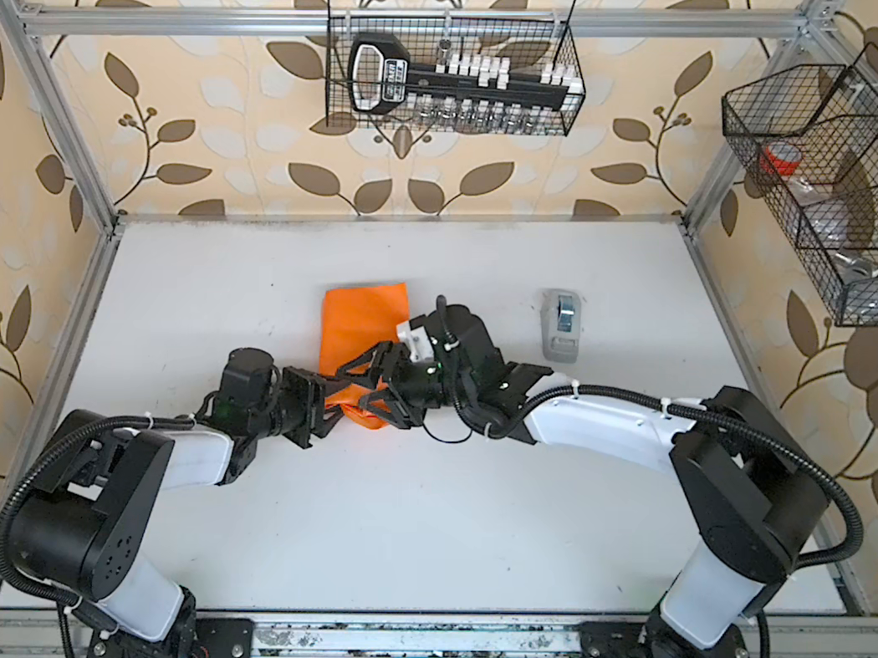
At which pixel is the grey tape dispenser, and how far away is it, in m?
(559, 308), 1.021 m
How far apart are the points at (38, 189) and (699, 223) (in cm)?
124.0
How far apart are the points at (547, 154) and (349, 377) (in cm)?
61.1
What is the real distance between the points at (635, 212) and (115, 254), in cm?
103.5
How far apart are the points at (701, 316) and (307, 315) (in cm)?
69.7
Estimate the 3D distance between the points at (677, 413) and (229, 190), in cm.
91.7
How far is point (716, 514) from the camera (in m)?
0.47
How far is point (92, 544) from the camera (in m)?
0.45
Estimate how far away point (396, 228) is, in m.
1.22
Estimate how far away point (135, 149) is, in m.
1.14
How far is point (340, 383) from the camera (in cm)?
83.9
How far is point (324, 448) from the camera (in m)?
0.85
